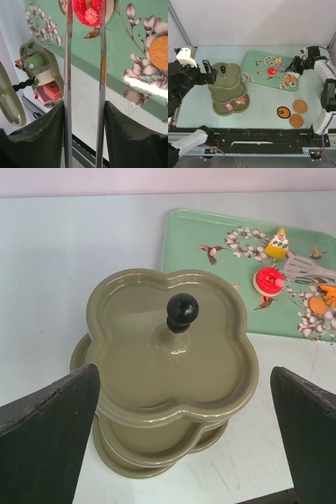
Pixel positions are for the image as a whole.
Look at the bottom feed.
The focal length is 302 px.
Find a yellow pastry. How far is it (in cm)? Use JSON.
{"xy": [277, 243], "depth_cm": 70.6}
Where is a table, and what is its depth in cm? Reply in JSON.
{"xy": [28, 273], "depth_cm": 60.8}
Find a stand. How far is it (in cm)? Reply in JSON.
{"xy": [126, 342], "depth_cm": 31.6}
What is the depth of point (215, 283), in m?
0.366
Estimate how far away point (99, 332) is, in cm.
30.9
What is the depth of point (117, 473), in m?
0.497
